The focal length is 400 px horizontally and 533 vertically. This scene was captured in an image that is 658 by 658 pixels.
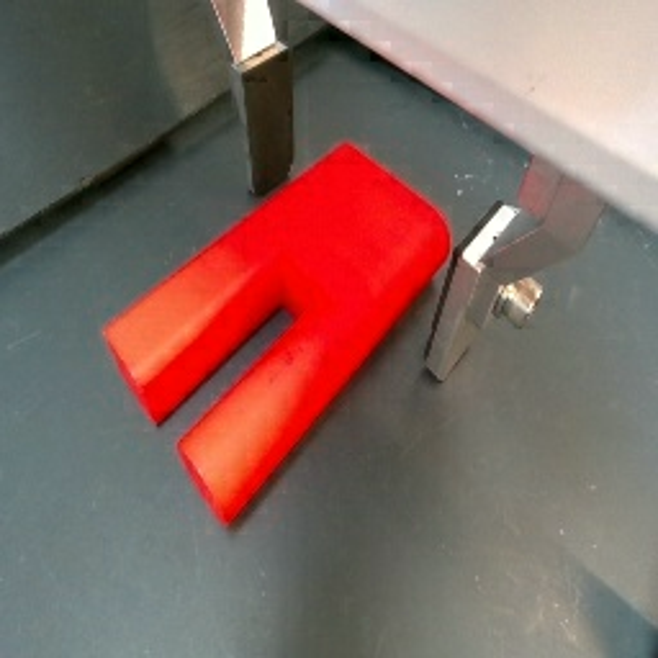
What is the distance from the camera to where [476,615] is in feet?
0.321

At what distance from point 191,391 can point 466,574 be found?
0.086 m

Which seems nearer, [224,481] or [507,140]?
[224,481]

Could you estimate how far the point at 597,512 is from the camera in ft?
0.367

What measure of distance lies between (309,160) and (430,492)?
12.0 centimetres

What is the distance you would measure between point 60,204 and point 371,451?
134 mm

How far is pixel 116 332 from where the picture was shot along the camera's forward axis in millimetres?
108

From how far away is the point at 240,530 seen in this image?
0.342ft

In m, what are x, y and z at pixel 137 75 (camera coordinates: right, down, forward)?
(-0.075, -0.079, 0.164)

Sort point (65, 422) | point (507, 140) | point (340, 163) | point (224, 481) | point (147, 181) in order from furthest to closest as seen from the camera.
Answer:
point (507, 140)
point (147, 181)
point (340, 163)
point (65, 422)
point (224, 481)

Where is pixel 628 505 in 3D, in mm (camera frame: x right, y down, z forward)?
(87, 37, 113)

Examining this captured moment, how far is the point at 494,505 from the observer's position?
0.365ft

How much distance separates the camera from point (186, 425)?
4.62 inches

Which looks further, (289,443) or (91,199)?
(91,199)

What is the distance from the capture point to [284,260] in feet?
0.411

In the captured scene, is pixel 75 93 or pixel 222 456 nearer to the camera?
pixel 222 456

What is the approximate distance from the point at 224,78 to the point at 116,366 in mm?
117

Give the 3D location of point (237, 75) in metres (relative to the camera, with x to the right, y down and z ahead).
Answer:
(-0.029, -0.066, 0.137)

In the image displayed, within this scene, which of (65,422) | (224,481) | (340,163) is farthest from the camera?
(340,163)

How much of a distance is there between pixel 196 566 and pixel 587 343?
0.451 feet

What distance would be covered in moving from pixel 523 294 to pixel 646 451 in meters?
0.059

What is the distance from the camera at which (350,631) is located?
9.5 cm

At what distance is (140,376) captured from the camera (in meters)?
0.103
